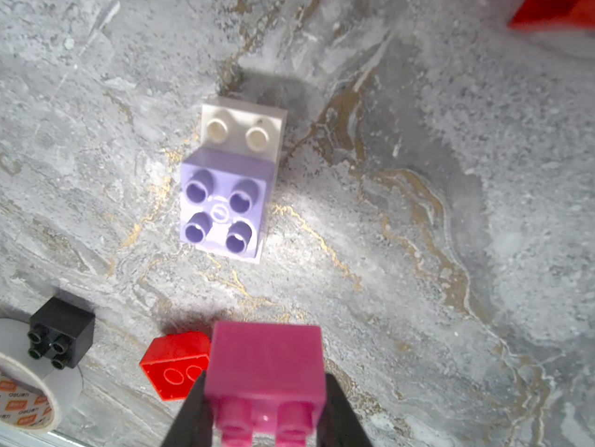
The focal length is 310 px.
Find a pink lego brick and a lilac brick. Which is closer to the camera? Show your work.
Pink lego brick: pixel (264, 387), depth ≈ 8.0 cm
Lilac brick: pixel (227, 182), depth ≈ 11.1 cm
Depths: 8.0 < 11.1
Closer: pink lego brick
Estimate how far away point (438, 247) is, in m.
0.15
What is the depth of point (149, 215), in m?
0.17
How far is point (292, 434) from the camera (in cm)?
8.1
